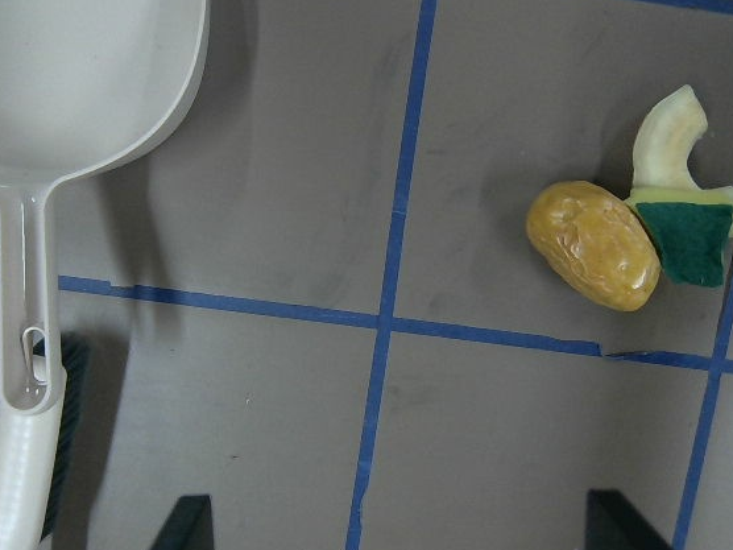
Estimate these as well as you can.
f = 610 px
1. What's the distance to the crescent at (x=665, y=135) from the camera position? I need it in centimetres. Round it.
39
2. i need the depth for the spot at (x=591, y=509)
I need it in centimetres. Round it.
14
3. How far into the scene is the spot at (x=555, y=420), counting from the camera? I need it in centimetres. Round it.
43
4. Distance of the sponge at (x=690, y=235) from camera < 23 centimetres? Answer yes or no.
no
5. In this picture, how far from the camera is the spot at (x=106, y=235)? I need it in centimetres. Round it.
41
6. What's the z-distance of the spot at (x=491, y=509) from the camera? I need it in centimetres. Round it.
44
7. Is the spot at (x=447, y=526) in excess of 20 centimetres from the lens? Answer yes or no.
yes
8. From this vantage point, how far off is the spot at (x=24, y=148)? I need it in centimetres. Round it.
40
